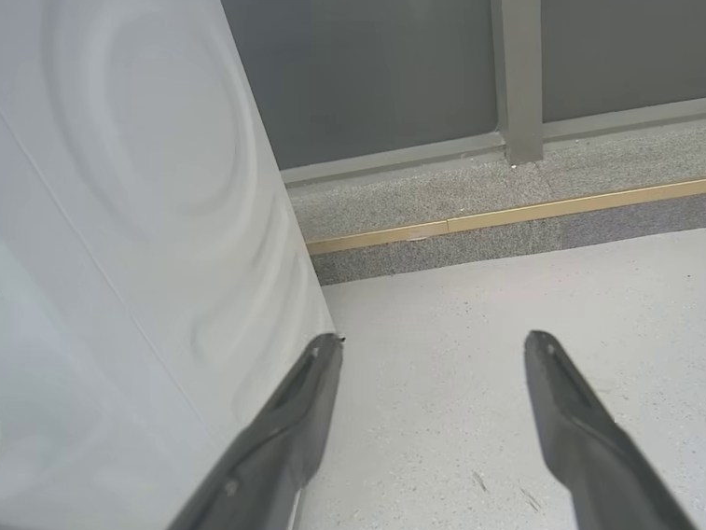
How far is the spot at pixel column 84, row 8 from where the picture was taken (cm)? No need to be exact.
roughly 38 cm
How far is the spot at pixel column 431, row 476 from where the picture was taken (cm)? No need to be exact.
roughly 60 cm
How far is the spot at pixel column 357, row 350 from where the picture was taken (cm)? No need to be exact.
roughly 86 cm
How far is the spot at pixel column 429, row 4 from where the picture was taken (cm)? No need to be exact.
roughly 100 cm
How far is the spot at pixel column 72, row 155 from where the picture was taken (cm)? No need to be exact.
roughly 35 cm
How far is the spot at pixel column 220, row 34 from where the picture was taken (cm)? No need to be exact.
roughly 59 cm
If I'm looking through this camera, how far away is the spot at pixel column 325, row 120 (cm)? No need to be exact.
roughly 117 cm
